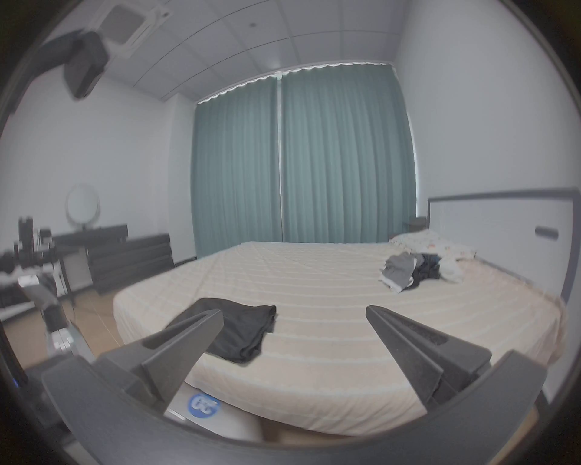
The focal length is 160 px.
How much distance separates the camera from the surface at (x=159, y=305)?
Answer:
0.48 metres
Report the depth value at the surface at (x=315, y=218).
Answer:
1.94 metres
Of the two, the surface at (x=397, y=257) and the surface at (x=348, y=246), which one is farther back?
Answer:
the surface at (x=348, y=246)
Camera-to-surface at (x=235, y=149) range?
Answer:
2.07 metres
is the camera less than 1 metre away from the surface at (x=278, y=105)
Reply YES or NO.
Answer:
NO
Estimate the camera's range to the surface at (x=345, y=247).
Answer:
1.38 metres
